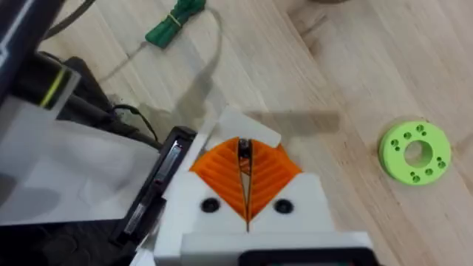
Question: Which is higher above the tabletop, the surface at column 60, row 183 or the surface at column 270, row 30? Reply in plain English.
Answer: The surface at column 60, row 183 is higher.

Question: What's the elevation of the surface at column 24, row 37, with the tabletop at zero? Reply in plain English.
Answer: It's 11.0 in up.

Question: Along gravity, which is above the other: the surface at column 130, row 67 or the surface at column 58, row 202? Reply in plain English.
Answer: The surface at column 58, row 202 is higher.

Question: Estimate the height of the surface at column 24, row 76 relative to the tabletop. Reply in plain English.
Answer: Its height is 10.8 in.

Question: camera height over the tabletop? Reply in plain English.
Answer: It's 15.5 in up.

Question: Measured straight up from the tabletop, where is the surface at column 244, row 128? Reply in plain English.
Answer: It's 7.2 in up.

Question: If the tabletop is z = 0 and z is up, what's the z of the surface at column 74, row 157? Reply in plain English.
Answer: It's 9.4 in up.

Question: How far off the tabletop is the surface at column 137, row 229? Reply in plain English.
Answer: It's 7.6 in up.

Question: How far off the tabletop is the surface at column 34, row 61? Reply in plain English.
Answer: It's 10.7 in up.

